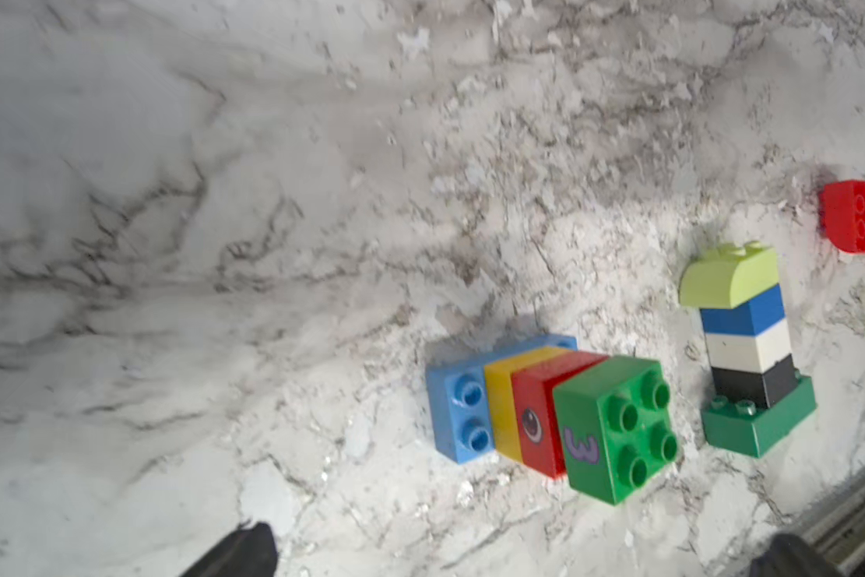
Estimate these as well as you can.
Prompt: Relative to my fingertips, how far to the side is the green brick near 619,443, in inches?
Response: Right: 1.3 inches.

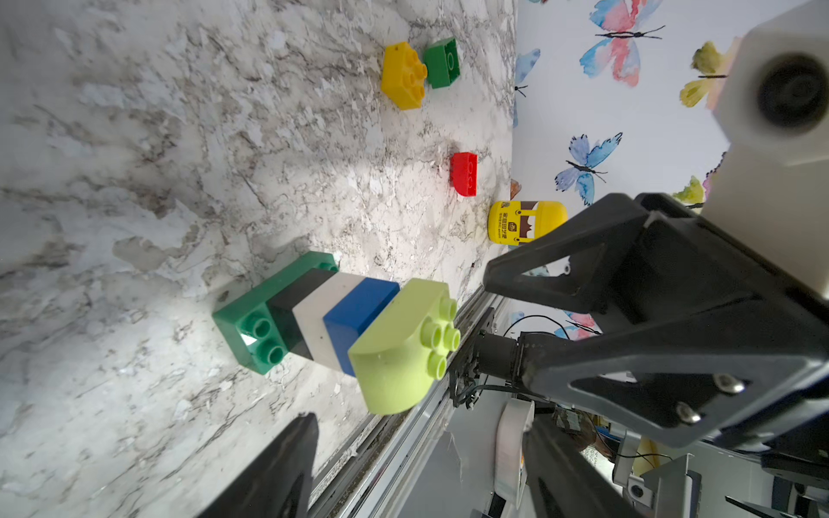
Prompt: Relative to my fingertips, how far to the side is the yellow brick near 404,71, in inches?
Response: Left: 0.4 inches.

